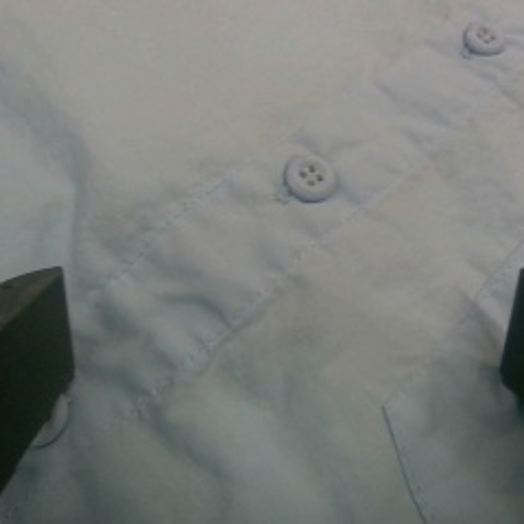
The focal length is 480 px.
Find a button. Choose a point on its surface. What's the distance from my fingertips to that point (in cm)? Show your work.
Where the fingertips would meet: pixel (281, 289), depth ≈ 11.2 cm
Button: pixel (311, 180), depth ≈ 13.6 cm
Ahead = object depth - fingertip depth = 13.6 - 11.2 = 2.4 cm
Right of the fingertips ≈ 1.0 cm
Down from the fingertips ≈ -3.0 cm
Total distance = √(ahead² + right² + down²) = √(2.4² + 1.0² + (-3.0)²) = 4.0 cm
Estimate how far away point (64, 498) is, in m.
0.088
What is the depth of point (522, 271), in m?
0.087
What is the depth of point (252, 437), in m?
0.092
